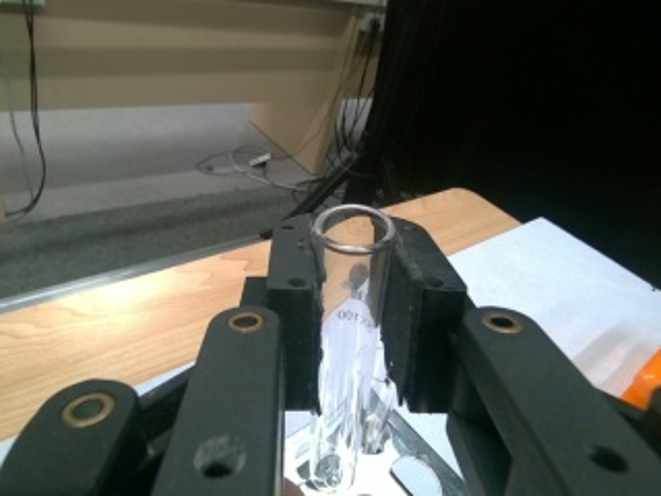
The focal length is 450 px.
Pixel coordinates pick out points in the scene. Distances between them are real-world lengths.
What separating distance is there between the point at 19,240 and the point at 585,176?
59.19 inches

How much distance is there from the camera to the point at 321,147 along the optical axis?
6.026 ft

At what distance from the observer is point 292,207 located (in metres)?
1.69

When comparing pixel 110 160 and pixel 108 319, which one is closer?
pixel 108 319

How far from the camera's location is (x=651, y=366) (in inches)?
11.21

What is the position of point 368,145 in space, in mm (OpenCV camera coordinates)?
(119, -326, 1443)

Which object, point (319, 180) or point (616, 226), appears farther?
point (319, 180)

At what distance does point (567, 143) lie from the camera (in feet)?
3.61

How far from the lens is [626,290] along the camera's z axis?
1.445 feet

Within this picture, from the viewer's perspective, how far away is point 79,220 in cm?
135.6

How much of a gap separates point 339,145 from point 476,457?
1.83 metres

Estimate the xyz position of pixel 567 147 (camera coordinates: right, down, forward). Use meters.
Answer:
(0.558, -0.238, 1.100)

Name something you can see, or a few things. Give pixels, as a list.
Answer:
- clear glass test tube [352, 311]

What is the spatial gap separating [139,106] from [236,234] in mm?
497

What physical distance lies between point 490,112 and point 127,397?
132.0cm

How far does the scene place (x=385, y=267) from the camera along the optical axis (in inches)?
3.72

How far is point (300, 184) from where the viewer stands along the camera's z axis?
1.83 m

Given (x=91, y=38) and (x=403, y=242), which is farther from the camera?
(x=91, y=38)
